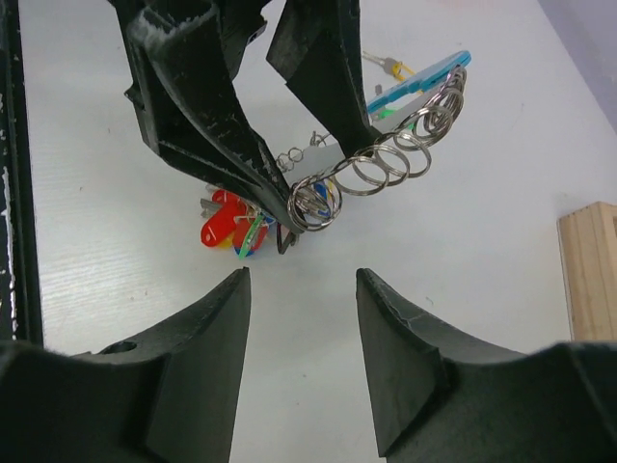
Compare the depth of the spot at pixel (577, 93) and the spot at pixel (100, 392). Which is farther?
Answer: the spot at pixel (577, 93)
Which one is more in the foreground, the spot at pixel (270, 259) or the spot at pixel (119, 347)?
Answer: the spot at pixel (119, 347)
Given the spot at pixel (187, 232) and the spot at pixel (352, 201), return the one closer to the camera.
Answer: the spot at pixel (187, 232)
Find the distance between the spot at pixel (53, 59) and the camera. Round it.
Answer: 33 centimeters
